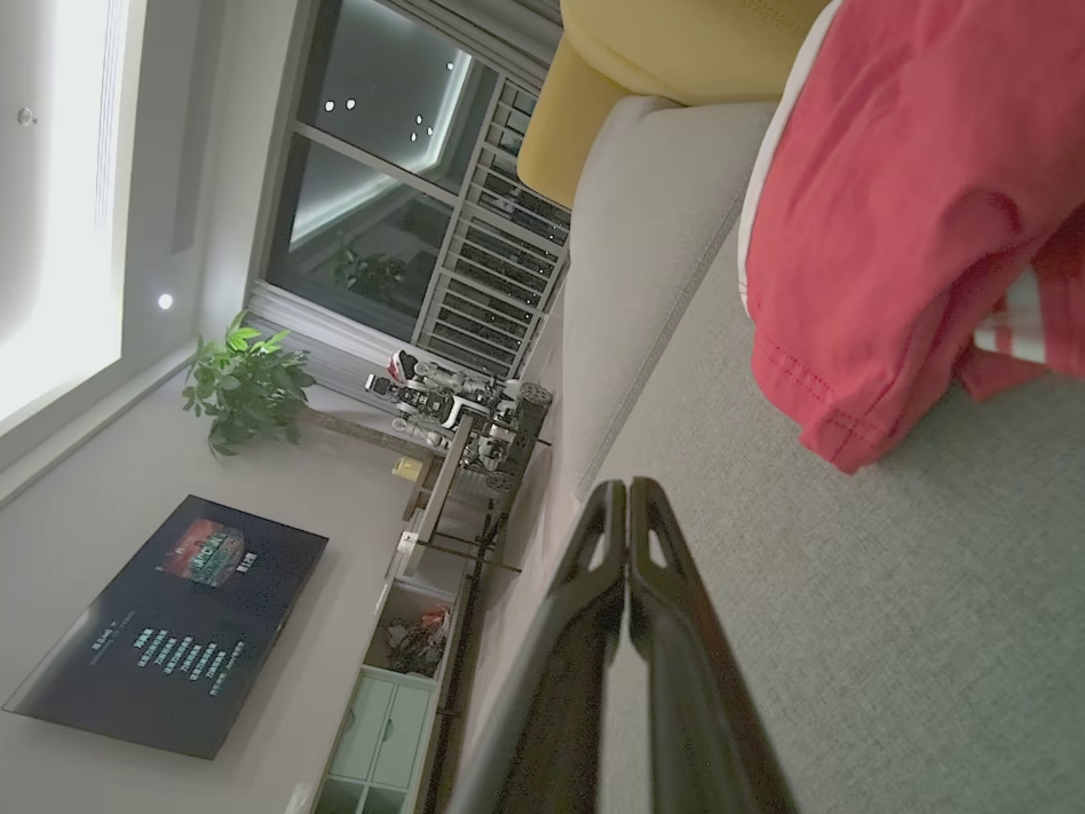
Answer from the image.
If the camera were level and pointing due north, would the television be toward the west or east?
West

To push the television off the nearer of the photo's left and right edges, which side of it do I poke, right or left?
Right

